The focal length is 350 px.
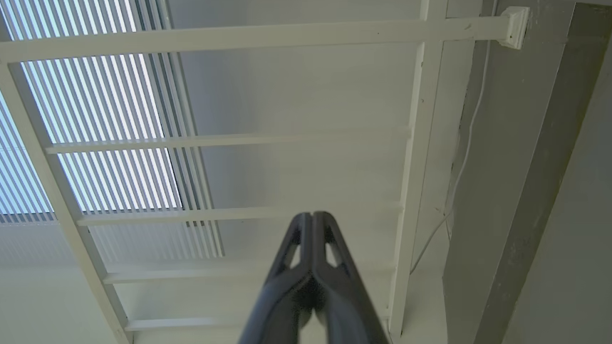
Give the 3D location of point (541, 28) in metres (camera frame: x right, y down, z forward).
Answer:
(0.367, -0.224, 0.554)

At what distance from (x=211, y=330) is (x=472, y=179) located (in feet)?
2.81

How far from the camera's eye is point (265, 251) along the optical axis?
115.0cm

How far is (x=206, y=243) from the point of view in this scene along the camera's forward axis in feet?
3.62

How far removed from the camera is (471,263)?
816mm

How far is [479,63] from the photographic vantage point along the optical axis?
72.7cm

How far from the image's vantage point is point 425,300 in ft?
3.64

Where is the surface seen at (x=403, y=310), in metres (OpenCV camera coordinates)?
(0.316, 0.450, 1.103)

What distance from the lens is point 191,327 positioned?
3.407 ft

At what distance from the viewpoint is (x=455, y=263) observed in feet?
2.84

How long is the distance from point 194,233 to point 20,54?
0.63 metres

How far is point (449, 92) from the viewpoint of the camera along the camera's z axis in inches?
33.68

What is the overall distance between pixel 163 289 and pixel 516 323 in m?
0.98

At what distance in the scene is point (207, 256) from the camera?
1.13 metres

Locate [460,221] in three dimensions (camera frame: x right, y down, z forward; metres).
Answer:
(0.375, 0.122, 0.842)
